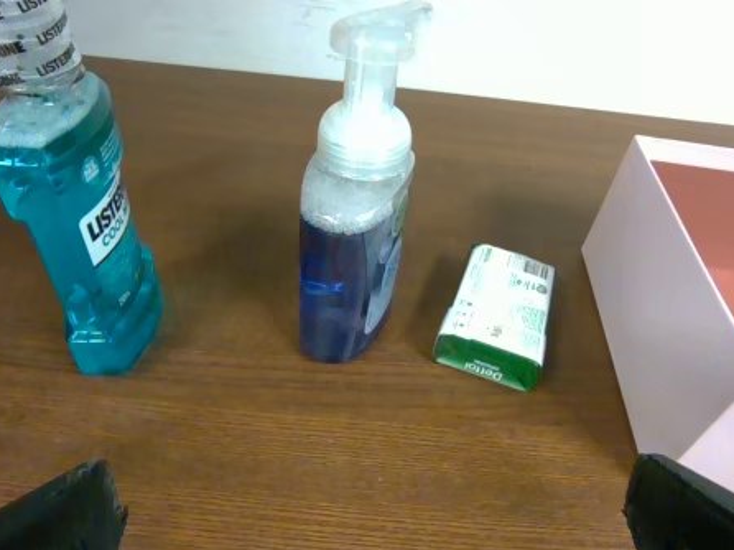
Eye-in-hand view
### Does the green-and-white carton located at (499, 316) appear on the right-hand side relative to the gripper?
yes

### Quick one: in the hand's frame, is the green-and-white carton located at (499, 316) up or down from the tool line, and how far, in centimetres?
7.0 cm down

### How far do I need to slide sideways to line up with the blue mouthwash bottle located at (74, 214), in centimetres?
12.4 cm to the left

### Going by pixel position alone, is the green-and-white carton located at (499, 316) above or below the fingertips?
above

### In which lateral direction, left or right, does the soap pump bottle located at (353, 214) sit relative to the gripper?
left

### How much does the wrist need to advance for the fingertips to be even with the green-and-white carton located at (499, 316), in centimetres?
19.5 cm

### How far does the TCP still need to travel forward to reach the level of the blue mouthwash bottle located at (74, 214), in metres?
0.137 m

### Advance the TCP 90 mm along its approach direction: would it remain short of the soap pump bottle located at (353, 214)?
yes

